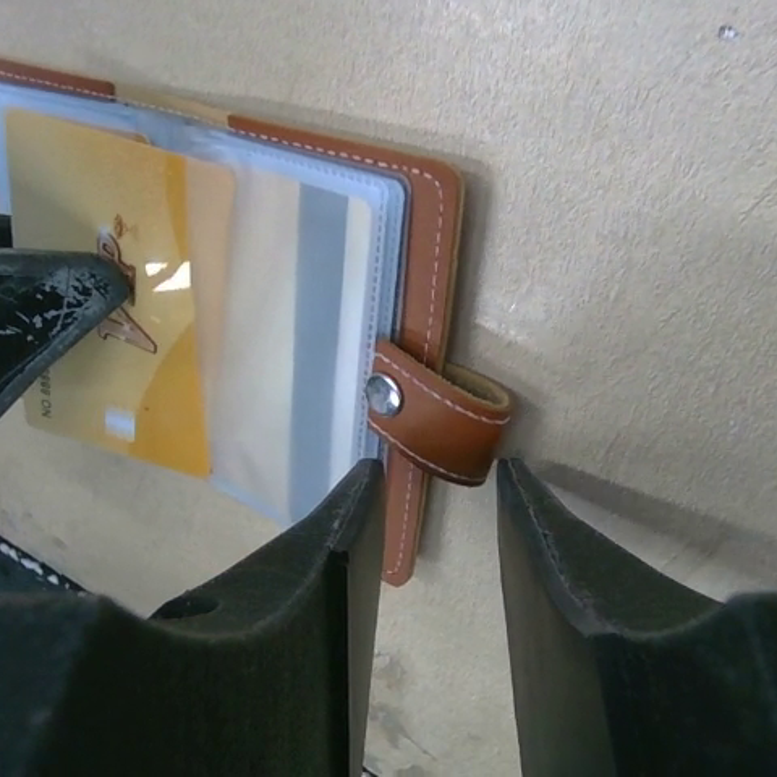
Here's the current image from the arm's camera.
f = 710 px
> you're the gripper. is the card holder at column 369, row 303 less than 8.6 cm from your fingertips? Answer yes or no.
Yes.
> On which side, left or right, of the fingers is the gold card?
Left.
> Give me the depth of the gold card. No need to be exact.
Around 17 cm.
